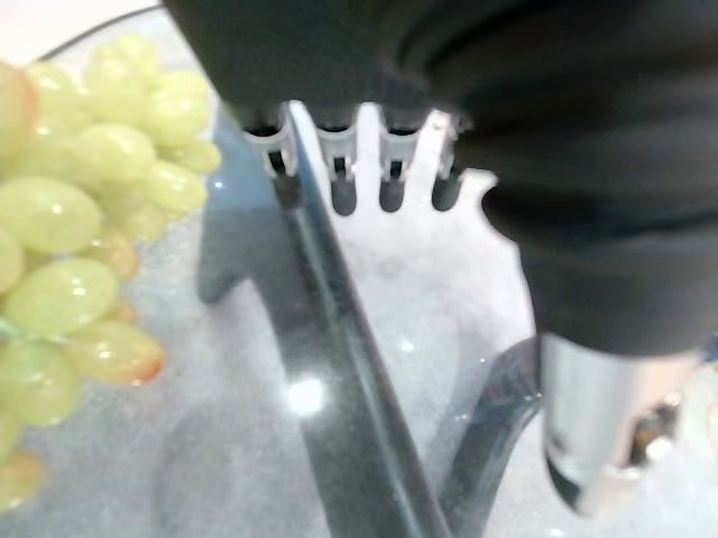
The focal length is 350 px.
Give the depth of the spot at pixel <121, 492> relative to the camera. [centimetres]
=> About 14 centimetres.
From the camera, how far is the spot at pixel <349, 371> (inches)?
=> Its depth is about 7 inches.
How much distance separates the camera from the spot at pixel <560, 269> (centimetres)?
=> Around 7 centimetres.
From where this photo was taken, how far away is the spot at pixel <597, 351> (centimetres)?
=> About 7 centimetres from the camera.
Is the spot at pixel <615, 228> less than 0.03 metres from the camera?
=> no
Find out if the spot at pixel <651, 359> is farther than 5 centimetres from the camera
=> yes
